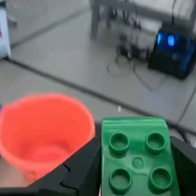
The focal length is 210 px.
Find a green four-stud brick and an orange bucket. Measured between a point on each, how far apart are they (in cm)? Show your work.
Green four-stud brick: pixel (136, 146), depth ≈ 9.6 cm
Orange bucket: pixel (43, 137), depth ≈ 46.9 cm
Gap across the image ≈ 17.1 cm
Depth gap = 46.9 - 9.6 = 37.3 cm
Total distance = √(gap across the image² + depth gap²) = √(17.1² + 37.3²) = 41.0 cm
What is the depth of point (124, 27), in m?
3.085
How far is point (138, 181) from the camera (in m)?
0.088
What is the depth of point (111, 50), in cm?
270.3
